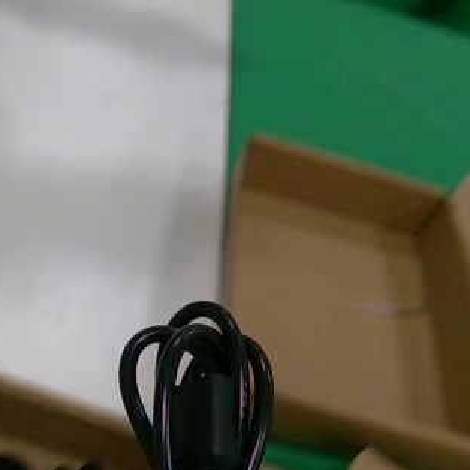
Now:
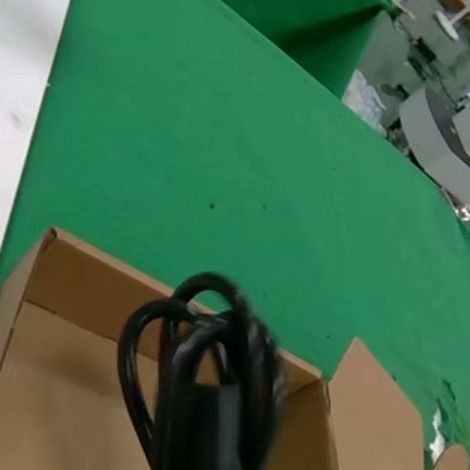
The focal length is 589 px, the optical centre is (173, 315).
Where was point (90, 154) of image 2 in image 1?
[263, 111]
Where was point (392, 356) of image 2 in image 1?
out of view
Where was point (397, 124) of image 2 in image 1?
out of view
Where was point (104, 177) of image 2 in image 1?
[274, 121]
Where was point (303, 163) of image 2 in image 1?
[428, 87]
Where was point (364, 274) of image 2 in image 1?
out of view
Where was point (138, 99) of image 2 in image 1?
[287, 74]
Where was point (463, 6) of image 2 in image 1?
out of view
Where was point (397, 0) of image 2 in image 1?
out of view
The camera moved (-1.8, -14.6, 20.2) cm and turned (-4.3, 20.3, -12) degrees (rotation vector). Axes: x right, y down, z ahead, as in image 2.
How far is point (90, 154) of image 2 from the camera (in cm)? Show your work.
Same point in image 1: (263, 111)
Lens distortion: small
Corrected for the turn = (263, 111) rotated by (4.3, -20.3, 12) degrees = (100, 63)
Shift in y = 63 − 154 = -91 px
Pixels from centre = 63 − 315 = -252 px
Depth = (focal length × move down − pixels from centre × move ahead) / shift = (589 × (-14.6) − (-252) × 20.2) / (-91) = (-8599.4 − (-5090.4)) / (-91) = -3509 / (-91) = 38.6 cm
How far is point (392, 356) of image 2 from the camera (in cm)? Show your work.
Same point in image 1: out of view, so can't triangulate
Depth by eye ≈ 51.3 cm
